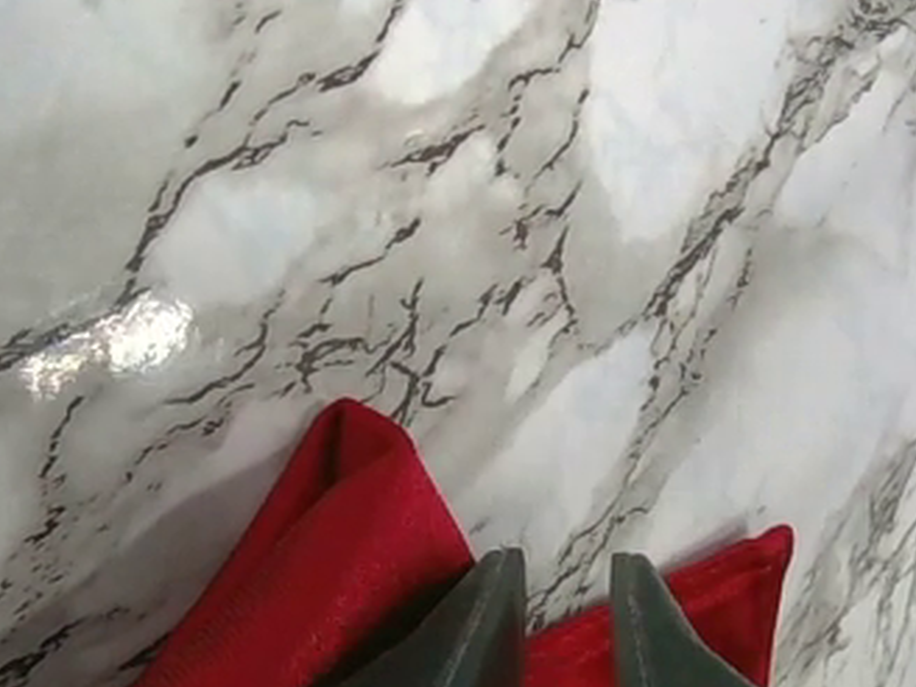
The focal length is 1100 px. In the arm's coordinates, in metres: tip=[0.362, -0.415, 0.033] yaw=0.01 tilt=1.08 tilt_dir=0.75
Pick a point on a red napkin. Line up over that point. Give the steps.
Red napkin: at (353, 545)
Spot straight below the gripper: (480, 556)
Offset right in the picture ≈ -0.029 m
Offset up in the picture ≈ 0.012 m
Picture right, in the arm's axes = (cos(yaw), sin(yaw)) = (cos(0.01), sin(0.01)) = (1.000, 0.010)
Picture up, in the arm's axes = (-sin(yaw), cos(yaw)) = (-0.010, 1.000)
Move = offset right * picture right + offset up * picture up = -0.029 * (1.000, 0.010) + 0.012 * (-0.010, 1.000) = (-0.029, 0.012) m
Target = tip + move = (0.362, -0.415) + (-0.029, 0.012) = (0.333, -0.403) m
Length of the move = sqrt((-0.029)^2 + 0.012^2) = 0.031 m
Lined up to begin with (within 0.02 m)? 0.031 >= 0.02, so no
